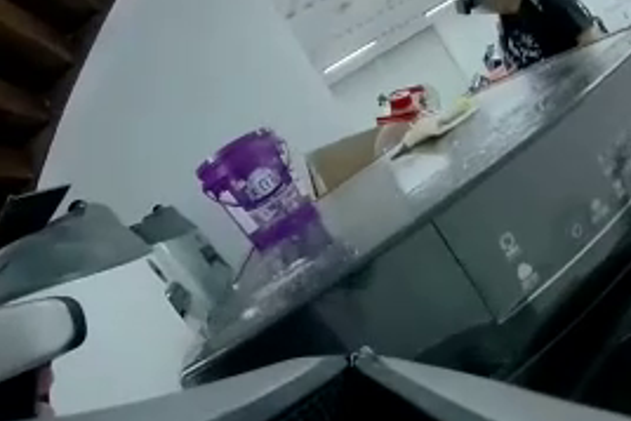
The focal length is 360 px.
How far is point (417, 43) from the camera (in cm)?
502.9
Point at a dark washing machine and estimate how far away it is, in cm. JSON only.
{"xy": [578, 248], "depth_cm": 23.2}
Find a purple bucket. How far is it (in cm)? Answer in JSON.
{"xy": [248, 177], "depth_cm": 57.0}
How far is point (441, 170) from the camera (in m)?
0.306
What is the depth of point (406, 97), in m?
0.934
